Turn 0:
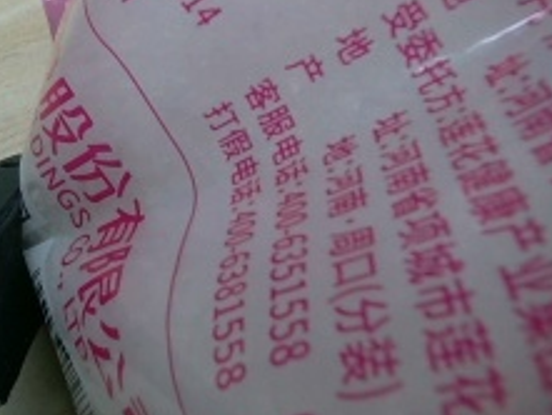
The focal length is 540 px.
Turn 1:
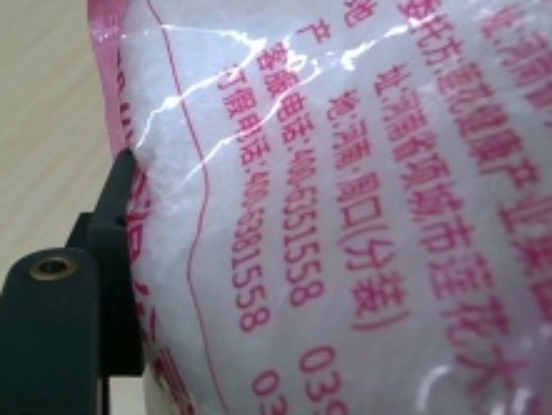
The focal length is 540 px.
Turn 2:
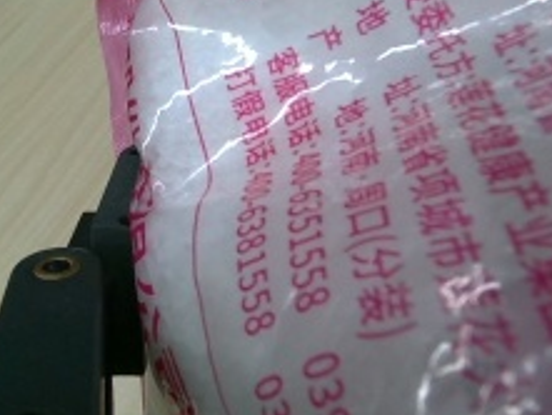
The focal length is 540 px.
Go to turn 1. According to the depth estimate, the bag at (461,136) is 72 millimetres from the camera.
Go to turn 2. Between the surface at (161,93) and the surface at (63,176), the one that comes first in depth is the surface at (161,93).
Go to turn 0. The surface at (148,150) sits 69 millimetres from the camera.
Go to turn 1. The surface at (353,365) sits 62 millimetres from the camera.
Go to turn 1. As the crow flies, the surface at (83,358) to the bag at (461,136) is 54 millimetres.
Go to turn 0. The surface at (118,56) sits 68 millimetres from the camera.
